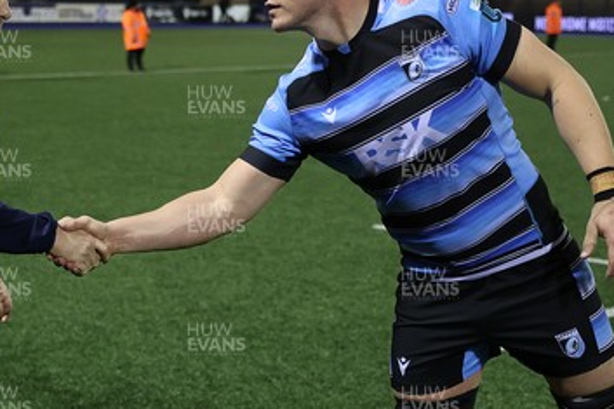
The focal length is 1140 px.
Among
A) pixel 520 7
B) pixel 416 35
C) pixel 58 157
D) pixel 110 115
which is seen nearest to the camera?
pixel 416 35

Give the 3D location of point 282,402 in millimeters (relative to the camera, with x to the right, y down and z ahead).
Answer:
(-127, 1019, 5892)

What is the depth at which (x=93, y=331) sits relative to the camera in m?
6.95

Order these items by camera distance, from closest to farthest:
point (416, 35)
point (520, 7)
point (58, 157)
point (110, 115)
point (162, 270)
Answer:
point (416, 35)
point (162, 270)
point (58, 157)
point (110, 115)
point (520, 7)

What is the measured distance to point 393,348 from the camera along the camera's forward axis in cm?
382

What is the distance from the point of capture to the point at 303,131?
12.2ft

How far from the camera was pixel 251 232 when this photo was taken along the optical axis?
9.70 m

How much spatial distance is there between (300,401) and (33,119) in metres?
12.1

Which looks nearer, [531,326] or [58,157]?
[531,326]

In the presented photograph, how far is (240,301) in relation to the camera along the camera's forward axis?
761cm

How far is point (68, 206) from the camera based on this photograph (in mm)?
10703

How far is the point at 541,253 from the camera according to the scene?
12.3 ft

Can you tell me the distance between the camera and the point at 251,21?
208 ft

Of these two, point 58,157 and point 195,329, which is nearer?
point 195,329

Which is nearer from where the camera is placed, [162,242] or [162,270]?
[162,242]

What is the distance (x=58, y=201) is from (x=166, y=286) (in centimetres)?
328

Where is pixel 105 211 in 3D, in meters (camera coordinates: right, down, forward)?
(-1.89, 0.07, 10.57)

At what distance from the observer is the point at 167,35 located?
1803 inches

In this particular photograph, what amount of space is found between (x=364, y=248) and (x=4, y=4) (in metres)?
6.09

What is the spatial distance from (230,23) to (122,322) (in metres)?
55.2

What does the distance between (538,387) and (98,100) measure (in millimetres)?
14853

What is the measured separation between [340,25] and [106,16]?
192 feet

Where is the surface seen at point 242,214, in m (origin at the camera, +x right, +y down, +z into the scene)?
(-0.22, 0.04, 3.98)
